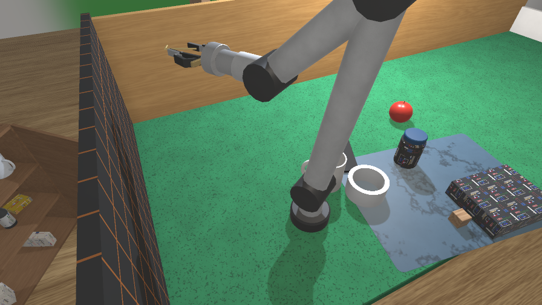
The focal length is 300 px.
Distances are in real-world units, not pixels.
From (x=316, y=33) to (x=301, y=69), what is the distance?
0.070 meters

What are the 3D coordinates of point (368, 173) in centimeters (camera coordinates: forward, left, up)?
(75.2, -24.7, -5.3)

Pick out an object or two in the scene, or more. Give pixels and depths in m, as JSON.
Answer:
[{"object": "jar", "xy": [410, 147], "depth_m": 0.752}, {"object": "box", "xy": [498, 200], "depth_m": 0.670}, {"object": "cube", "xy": [460, 218], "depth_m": 0.653}]

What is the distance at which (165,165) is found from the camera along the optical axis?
818 millimetres

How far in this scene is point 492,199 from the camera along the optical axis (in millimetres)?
671

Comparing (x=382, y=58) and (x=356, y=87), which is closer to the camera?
(x=382, y=58)

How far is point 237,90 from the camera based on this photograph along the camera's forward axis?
1.052m

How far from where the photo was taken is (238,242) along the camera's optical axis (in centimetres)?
64.3

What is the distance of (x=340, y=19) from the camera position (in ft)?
1.195

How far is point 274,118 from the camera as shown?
3.205 feet

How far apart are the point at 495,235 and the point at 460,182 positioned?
0.436 ft

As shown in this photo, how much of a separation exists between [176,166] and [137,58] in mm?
331

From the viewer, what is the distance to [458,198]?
70.7cm

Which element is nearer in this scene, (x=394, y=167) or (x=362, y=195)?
(x=362, y=195)

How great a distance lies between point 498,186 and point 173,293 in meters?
0.761

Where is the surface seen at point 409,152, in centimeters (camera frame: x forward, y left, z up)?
(76.2, -35.8, -0.1)

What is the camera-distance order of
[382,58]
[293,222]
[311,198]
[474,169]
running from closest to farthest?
1. [382,58]
2. [311,198]
3. [293,222]
4. [474,169]

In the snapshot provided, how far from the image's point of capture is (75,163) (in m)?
1.306
